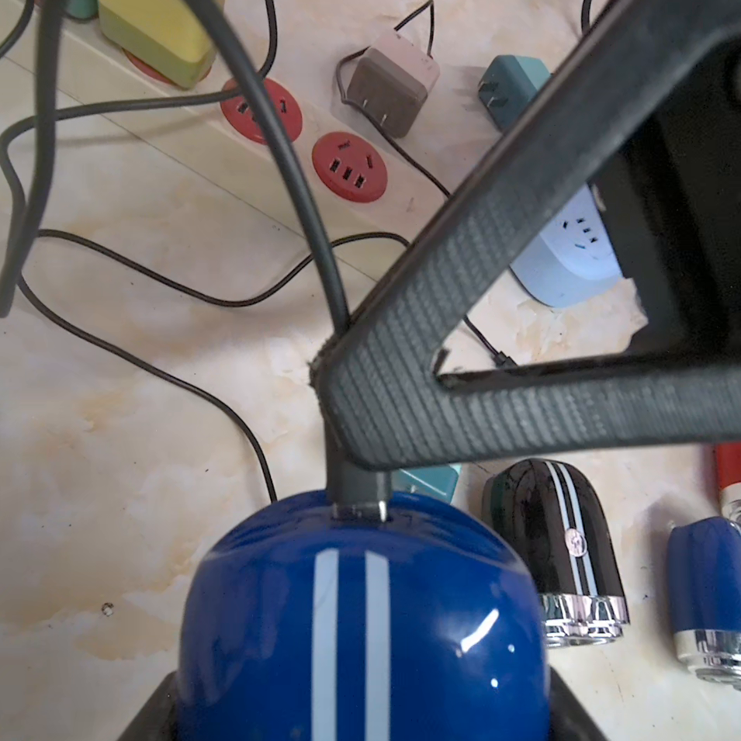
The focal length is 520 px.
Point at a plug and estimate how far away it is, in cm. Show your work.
Position in the image: (393, 79)
Edge pixels: (368, 116), (418, 49)
Span in pixels = sqrt((418 - 368)^2 + (116 - 49)^2) = 84 px
True span: about 4.9 cm
Distance = focal length * true span / span in pixels = 520 * 4.9 / 84 = 30.3 cm
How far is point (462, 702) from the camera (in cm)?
6.6
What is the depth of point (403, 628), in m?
0.066
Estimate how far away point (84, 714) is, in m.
0.152
